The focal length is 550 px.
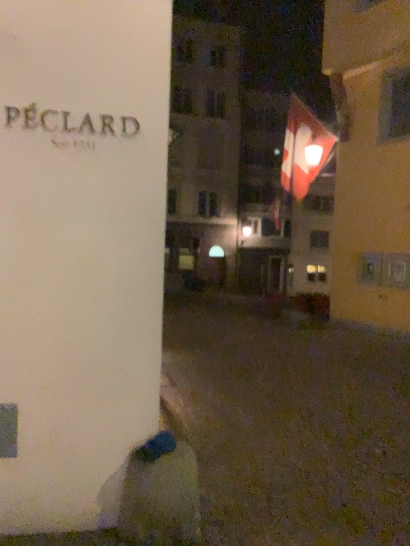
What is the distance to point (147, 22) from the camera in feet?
9.69

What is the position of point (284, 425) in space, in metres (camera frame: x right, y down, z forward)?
(0.69, 1.33, 4.80)

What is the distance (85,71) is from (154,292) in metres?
1.24

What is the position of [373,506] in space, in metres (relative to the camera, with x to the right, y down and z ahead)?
(1.09, 1.51, 3.56)

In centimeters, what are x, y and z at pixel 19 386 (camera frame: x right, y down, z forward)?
(-100, 62, 297)

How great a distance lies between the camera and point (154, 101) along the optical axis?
2.98m

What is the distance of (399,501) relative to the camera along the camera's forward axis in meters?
3.65

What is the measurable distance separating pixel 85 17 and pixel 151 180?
919 mm

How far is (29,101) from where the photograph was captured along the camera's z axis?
2.88m

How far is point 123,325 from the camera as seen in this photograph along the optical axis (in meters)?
3.03

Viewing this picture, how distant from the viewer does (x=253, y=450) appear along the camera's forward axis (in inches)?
168

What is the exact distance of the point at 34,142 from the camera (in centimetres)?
289

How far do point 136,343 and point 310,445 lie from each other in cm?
210

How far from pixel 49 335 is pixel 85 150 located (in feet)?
3.36

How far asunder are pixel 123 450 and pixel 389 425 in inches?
110

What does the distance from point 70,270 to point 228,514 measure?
68.3 inches

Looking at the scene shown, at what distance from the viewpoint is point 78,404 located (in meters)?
3.02

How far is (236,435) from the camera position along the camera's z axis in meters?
4.55
